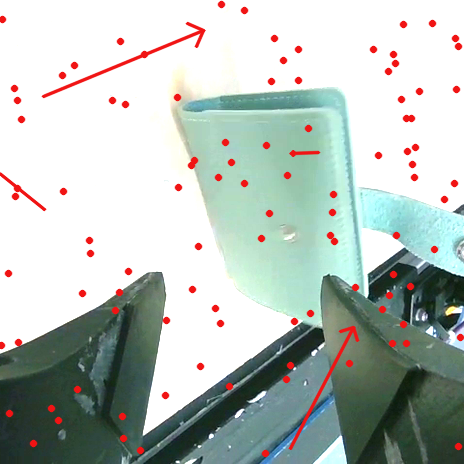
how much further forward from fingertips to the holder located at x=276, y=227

About 3.9 cm, forward only.

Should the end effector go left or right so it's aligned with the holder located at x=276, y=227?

I'd say right.

